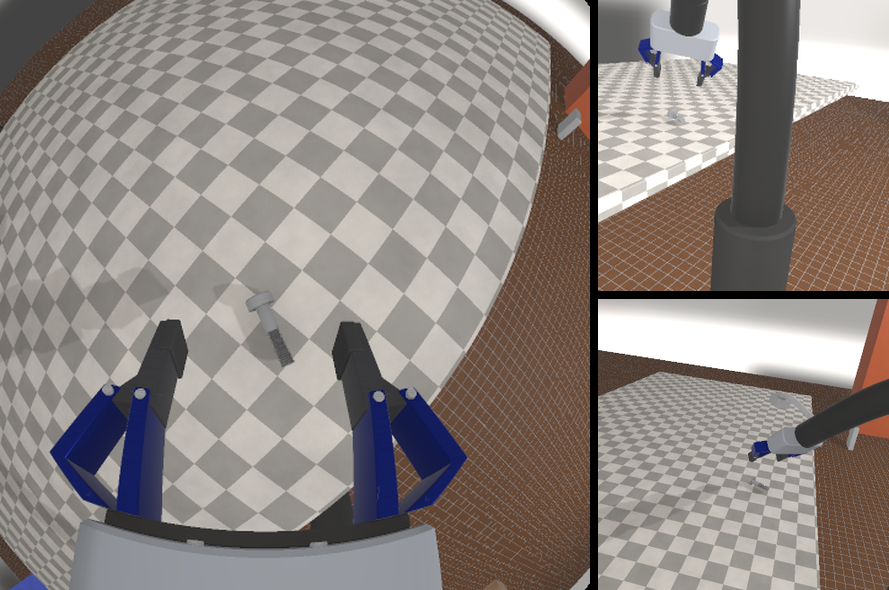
Report the depth value at the bolt @ column 270, row 325. Report lengths in millimetres. A rough figure will do.
214 millimetres.

How far away does point column 513, row 279 sit from the point where this was shot in millimetres? A rough figure will do.
872 millimetres.

Depth reading at point column 331, row 168 in millimetres? A rough figure will do.
245 millimetres.

